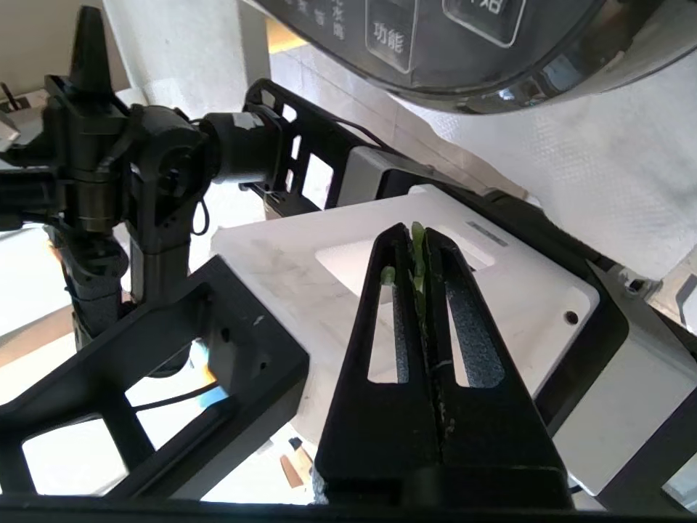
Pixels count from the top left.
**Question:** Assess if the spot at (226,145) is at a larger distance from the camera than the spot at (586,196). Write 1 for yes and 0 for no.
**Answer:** 1

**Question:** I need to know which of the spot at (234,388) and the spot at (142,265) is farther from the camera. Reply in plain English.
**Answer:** It would be the spot at (142,265).

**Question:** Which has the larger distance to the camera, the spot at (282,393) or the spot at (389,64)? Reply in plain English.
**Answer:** the spot at (282,393)

